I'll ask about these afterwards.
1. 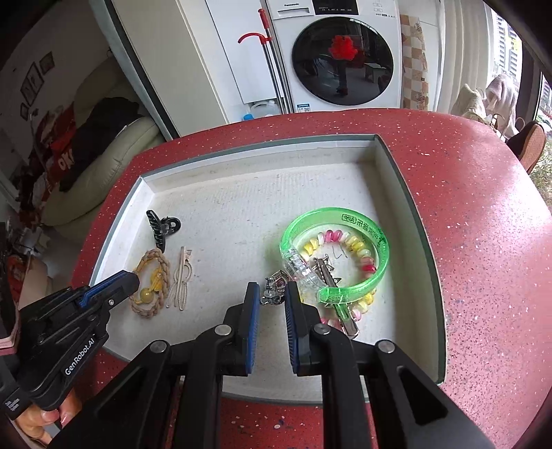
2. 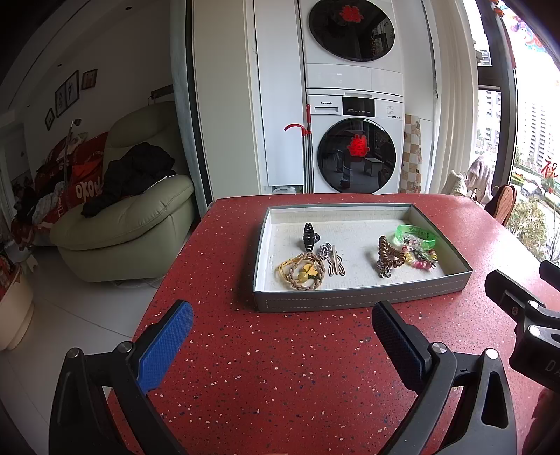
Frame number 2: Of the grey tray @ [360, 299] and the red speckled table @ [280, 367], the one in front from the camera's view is the red speckled table.
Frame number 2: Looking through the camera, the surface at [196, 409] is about 144 millimeters away.
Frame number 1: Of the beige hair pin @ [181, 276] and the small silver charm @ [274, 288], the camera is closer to the small silver charm.
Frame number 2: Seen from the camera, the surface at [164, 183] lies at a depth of 918 millimeters.
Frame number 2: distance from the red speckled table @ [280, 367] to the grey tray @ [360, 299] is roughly 114 millimeters
